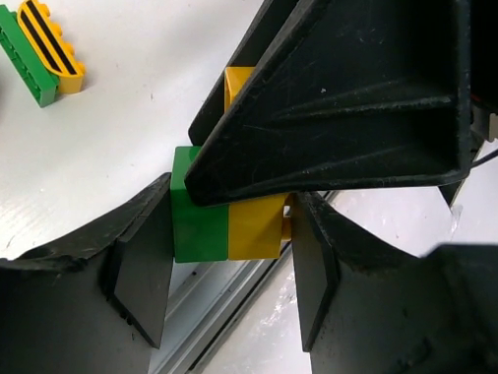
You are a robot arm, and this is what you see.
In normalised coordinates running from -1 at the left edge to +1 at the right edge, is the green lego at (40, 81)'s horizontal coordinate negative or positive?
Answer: negative
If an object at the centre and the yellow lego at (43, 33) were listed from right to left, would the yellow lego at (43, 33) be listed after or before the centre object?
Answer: after
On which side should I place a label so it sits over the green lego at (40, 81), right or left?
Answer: left
